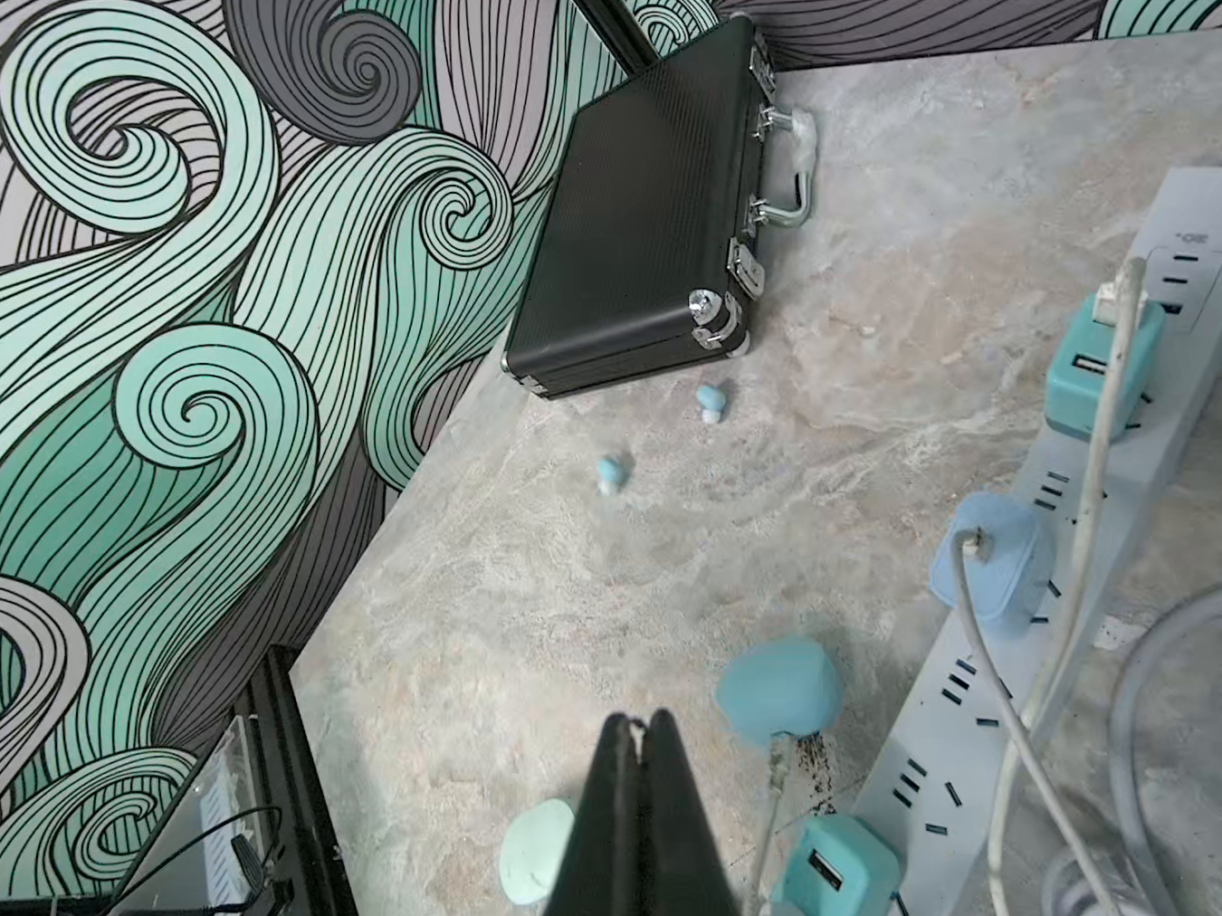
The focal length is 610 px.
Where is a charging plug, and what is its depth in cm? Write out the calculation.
Position in the image: (1018, 547)
Endpoints: (973, 608), (1023, 504)
Size in the image = sqrt((1023 - 973)^2 + (608 - 504)^2) = 115 px
Physical size: about 4.3 cm
Depth = focal length * physical size / size in the image = 610 * 4.3 / 115 = 22.8 cm
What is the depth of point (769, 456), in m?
0.382
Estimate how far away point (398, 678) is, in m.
0.499
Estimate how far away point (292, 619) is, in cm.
66.4
